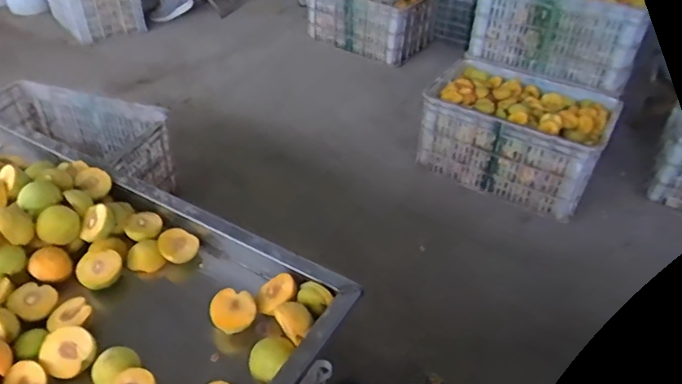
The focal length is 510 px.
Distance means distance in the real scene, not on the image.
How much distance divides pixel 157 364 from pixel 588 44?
55.58 inches

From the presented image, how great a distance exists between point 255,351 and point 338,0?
2.024 m

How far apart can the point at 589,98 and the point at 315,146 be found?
92.5 cm

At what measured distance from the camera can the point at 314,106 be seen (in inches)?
73.84

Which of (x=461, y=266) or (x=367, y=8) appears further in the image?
(x=367, y=8)

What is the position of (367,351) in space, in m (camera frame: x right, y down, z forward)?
(0.060, 0.364, 1.176)

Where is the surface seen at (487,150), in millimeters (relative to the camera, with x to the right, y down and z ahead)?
(426, -122, 1501)

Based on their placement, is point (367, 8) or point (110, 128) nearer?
point (110, 128)

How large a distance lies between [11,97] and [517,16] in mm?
1538

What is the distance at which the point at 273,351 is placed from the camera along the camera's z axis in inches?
26.18

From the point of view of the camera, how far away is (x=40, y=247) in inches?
30.83

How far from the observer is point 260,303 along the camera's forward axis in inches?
29.18

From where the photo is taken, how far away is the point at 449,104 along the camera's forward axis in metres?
1.479

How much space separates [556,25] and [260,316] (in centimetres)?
125.7

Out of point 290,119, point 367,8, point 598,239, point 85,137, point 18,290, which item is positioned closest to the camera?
point 18,290

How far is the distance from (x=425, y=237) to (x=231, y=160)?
34.80 inches

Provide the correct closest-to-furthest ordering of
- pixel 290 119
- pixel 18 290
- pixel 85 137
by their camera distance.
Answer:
1. pixel 18 290
2. pixel 85 137
3. pixel 290 119

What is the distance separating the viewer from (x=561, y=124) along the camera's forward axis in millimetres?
1454

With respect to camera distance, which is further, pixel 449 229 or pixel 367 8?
pixel 367 8

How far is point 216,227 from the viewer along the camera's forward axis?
827 millimetres

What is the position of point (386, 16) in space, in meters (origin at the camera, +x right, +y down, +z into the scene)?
(0.194, -0.755, 2.214)

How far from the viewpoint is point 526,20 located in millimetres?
1540

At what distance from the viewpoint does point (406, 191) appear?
5.665 ft
